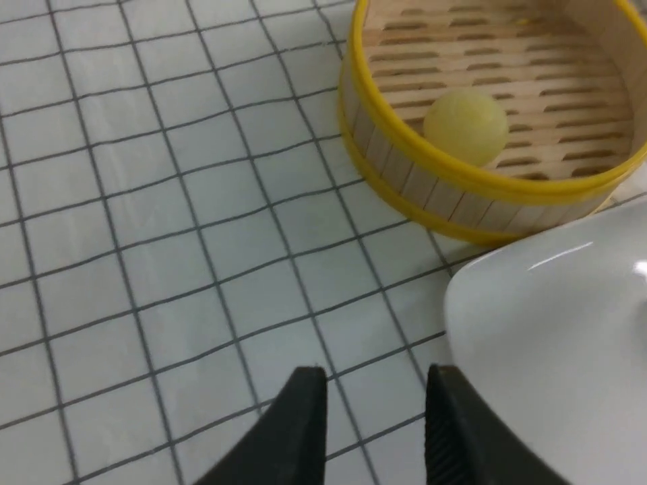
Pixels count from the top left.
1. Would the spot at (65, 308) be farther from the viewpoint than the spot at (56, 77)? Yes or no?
no
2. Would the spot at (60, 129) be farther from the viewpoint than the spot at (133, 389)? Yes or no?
yes
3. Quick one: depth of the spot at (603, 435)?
354 millimeters
